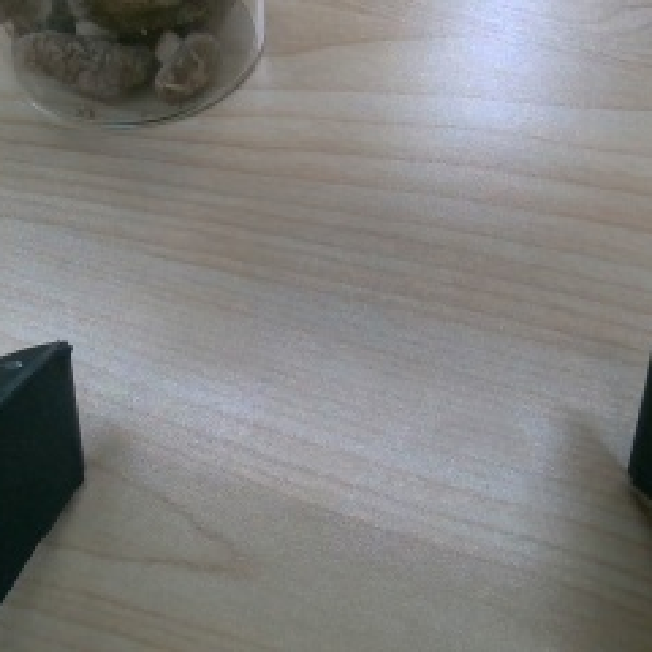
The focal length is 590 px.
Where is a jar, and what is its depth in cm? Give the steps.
Location: (112, 61)
Endpoints: (6, 63), (254, 63)
Size in pixels = 254 - 6 = 248 px
Real size ≈ 5.4 cm
Distance = focal length × real size / size in pixels = 590 × 5.4 / 248 = 12.8 cm
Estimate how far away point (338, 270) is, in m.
0.12
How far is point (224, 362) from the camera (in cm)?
10.6
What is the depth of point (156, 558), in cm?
9.0
